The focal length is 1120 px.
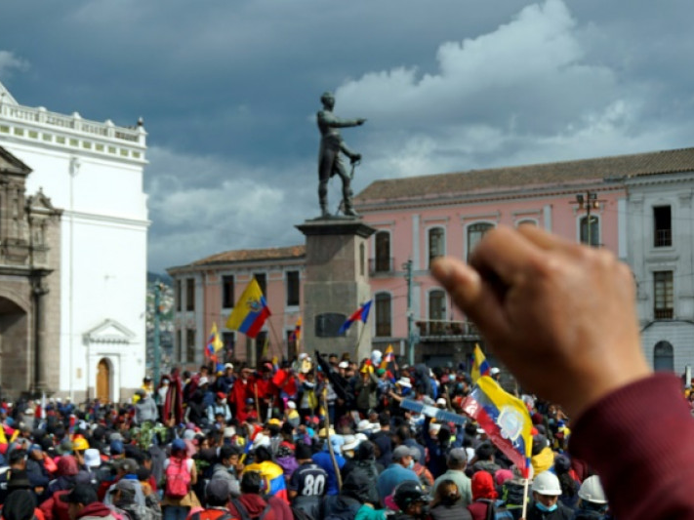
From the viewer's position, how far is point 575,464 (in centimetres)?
929

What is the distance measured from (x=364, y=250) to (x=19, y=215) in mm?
18153

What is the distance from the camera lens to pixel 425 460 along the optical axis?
38.4 feet

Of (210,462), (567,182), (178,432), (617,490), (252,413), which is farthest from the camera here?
(567,182)

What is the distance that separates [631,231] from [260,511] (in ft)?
129

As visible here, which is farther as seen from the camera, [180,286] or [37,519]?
[180,286]

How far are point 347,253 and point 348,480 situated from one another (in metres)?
13.5

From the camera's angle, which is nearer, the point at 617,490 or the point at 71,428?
the point at 617,490

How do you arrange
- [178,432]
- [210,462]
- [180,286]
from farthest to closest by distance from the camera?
[180,286] → [178,432] → [210,462]

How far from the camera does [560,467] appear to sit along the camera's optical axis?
835 cm

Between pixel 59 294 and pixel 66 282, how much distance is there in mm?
501

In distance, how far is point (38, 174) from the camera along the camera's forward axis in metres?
37.1

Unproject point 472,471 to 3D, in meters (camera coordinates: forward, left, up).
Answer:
(8.73, -0.98, -1.64)

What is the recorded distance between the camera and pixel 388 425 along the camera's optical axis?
42.6ft

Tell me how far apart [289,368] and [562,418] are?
6.26 m

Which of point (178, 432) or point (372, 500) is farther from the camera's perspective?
point (178, 432)

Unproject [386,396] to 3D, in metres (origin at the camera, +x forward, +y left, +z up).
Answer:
(17.64, -0.61, -2.15)

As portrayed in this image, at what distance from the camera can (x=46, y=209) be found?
122ft

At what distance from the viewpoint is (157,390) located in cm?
2241

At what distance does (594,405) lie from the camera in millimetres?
1033

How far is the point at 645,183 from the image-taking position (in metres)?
44.4

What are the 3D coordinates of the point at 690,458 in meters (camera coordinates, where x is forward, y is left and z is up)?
(1.00, -0.30, -0.18)

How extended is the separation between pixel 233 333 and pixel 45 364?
20.1m
